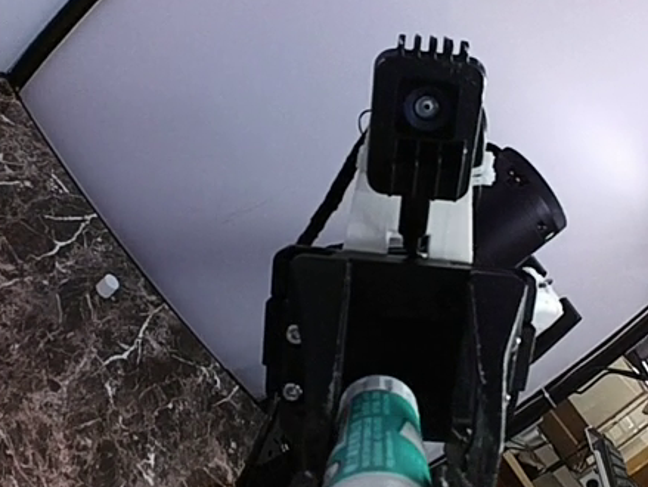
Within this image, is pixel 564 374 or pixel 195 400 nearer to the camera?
pixel 195 400

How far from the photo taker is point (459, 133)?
0.538ft

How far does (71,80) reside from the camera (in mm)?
778

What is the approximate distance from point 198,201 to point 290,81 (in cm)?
23.5

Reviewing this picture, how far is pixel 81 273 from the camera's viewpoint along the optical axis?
62.2cm

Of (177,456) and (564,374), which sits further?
(564,374)

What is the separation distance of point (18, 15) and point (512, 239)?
797 mm

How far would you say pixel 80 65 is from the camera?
771mm

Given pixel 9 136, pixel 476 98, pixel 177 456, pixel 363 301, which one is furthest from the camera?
pixel 9 136

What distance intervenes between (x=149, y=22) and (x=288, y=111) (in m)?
0.283

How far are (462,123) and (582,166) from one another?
2.091 ft

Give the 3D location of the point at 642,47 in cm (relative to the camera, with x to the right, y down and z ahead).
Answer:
(49.0, -30.2, 63.4)

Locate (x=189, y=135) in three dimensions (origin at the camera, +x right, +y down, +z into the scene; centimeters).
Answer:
(-21.2, -16.8, 76.7)

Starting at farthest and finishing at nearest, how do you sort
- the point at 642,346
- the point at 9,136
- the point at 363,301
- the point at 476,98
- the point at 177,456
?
the point at 642,346, the point at 9,136, the point at 177,456, the point at 363,301, the point at 476,98

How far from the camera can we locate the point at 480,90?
15.6 cm

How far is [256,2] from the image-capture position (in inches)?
28.00

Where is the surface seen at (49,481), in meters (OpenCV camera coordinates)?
(-0.254, 0.218, 0.385)

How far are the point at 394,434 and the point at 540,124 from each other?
2.288 ft

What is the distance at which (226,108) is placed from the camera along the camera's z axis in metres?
0.751

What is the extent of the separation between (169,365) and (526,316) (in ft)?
1.931

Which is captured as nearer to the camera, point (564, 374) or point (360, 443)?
point (360, 443)

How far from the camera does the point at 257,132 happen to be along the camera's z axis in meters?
0.751

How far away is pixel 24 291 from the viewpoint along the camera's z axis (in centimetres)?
51.1
